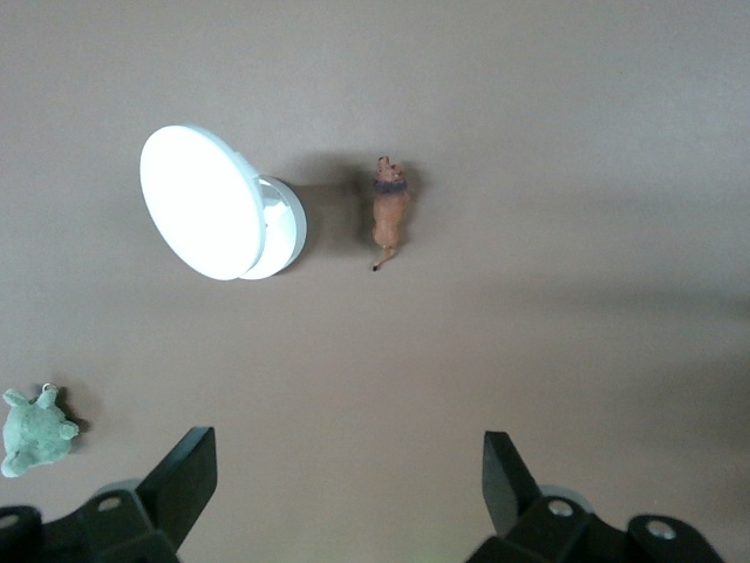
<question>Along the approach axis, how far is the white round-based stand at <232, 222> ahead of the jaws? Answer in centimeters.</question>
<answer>16.3 centimeters</answer>
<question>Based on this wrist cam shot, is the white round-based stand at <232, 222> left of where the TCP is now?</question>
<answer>yes</answer>
